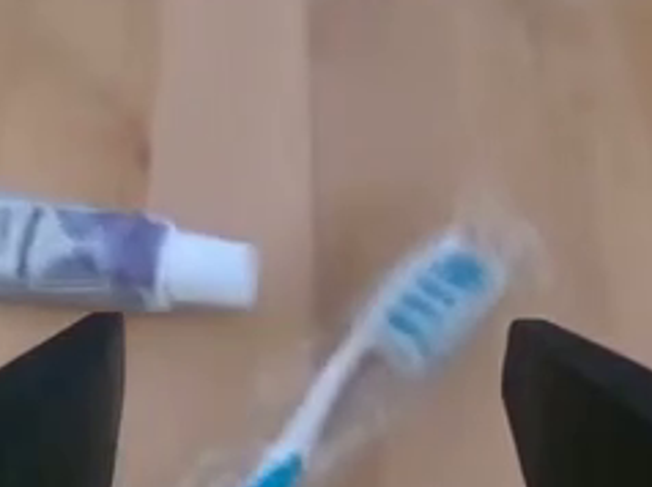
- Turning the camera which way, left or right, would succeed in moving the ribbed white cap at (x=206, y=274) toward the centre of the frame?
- left
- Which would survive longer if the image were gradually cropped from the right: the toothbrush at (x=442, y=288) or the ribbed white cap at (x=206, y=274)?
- the ribbed white cap
